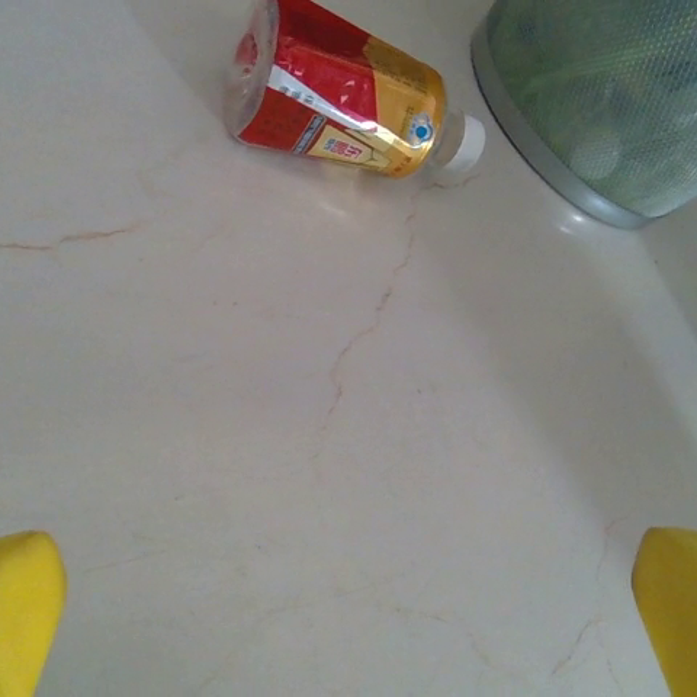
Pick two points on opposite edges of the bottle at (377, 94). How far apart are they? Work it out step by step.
Real size ≈ 12.1 cm
Opposite edges: (234, 62), (468, 115)
Size in pixels = sqrt((468 - 234)^2 + (115 - 62)^2) = 240 px
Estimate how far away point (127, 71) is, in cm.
25.6
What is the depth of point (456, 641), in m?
0.22
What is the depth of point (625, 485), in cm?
31.0
